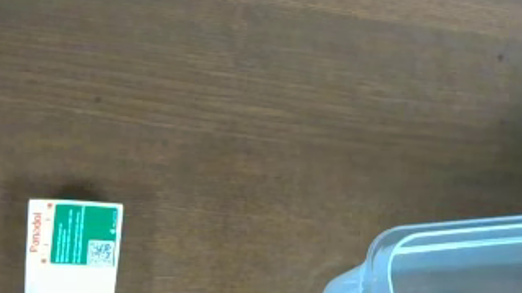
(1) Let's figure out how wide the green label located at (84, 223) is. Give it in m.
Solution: I'd say 0.03 m.
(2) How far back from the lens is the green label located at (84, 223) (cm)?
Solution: Its depth is about 29 cm.
